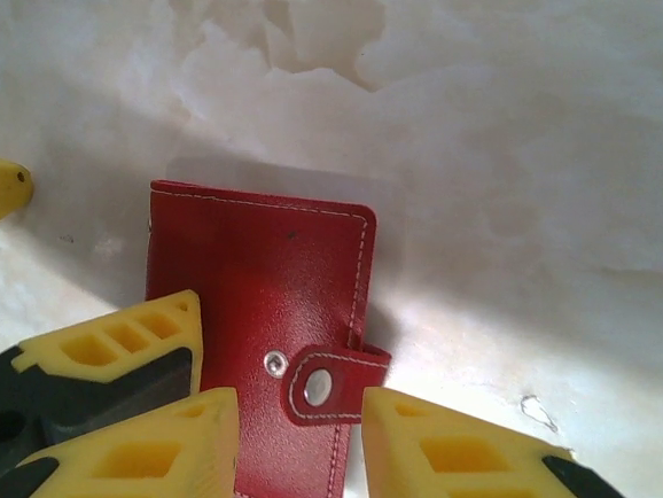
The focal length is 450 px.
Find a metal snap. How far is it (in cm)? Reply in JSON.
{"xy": [318, 386], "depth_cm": 12.9}
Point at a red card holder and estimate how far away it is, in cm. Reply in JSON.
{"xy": [278, 267], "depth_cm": 13.7}
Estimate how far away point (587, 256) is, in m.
0.120
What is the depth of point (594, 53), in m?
0.114
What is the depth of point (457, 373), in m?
0.137
